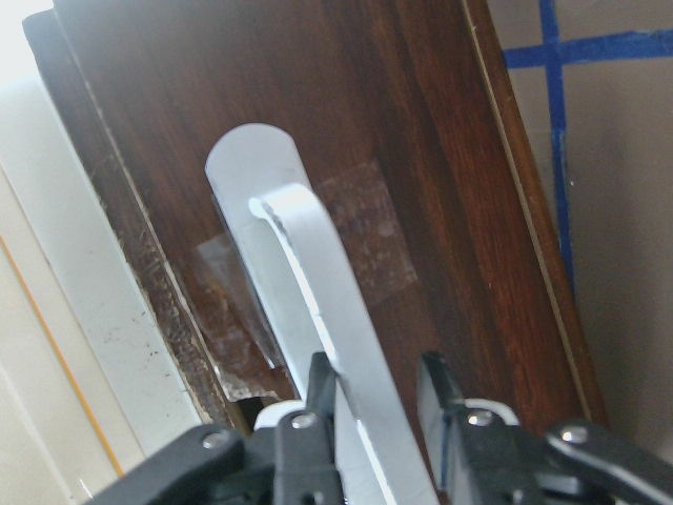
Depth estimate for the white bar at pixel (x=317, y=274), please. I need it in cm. 13.4 centimeters
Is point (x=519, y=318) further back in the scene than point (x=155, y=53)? yep
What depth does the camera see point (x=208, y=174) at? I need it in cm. 19.2 centimeters
